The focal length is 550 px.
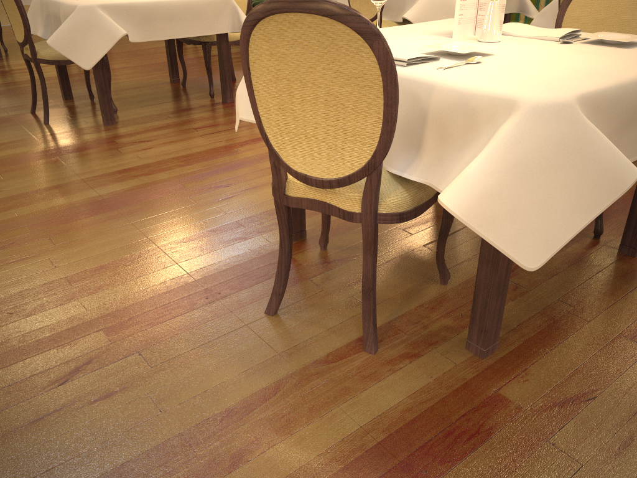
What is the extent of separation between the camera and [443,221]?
182 centimetres

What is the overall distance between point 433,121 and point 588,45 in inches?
30.8

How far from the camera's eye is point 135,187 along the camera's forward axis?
8.98ft

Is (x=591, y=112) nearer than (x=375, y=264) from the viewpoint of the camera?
Yes

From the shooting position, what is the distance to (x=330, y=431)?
1.35 metres

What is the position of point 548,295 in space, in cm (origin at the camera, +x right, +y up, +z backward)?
(78, -19, -186)

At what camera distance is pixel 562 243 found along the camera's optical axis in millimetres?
1239

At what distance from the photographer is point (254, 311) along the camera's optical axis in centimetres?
180

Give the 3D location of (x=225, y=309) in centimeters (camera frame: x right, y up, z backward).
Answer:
(-30, -23, -181)

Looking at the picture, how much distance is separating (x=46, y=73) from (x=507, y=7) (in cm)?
426

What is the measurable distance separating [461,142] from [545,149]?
0.22 m

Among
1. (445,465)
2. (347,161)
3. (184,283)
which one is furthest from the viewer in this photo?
(184,283)

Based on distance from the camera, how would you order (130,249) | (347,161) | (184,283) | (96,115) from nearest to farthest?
(347,161) < (184,283) < (130,249) < (96,115)

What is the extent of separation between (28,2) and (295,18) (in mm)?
6067

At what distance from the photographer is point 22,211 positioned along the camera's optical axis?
250 cm

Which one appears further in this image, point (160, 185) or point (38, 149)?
point (38, 149)

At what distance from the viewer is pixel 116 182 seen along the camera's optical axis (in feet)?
9.21

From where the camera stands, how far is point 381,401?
1438 mm

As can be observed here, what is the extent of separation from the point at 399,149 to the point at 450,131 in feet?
0.60

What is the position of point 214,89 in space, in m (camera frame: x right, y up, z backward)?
(-0.86, 1.25, -4.60)

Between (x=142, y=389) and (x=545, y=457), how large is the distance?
103cm

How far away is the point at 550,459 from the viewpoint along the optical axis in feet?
4.17

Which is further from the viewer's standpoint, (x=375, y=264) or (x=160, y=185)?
(x=160, y=185)
